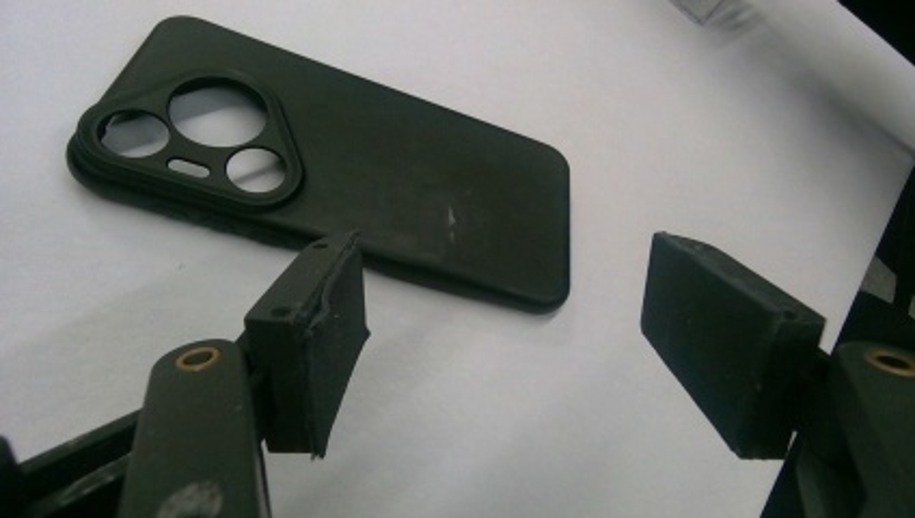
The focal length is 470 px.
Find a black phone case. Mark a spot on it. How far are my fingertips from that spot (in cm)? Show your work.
Where the fingertips would meet: at (499, 267), depth ≈ 11.2 cm
Black phone case: at (411, 175), depth ≈ 16.9 cm
Ahead = object depth - fingertip depth = 16.9 - 11.2 = 5.7 cm
Right of the fingertips ≈ -2.7 cm
Down from the fingertips ≈ -3.2 cm
Straight-line distance = √(ahead² + right² + down²) = √(5.7² + (-2.7)² + (-3.2)²) = 7.1 cm
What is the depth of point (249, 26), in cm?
18.8
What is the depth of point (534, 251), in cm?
17.4
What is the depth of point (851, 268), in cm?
25.6
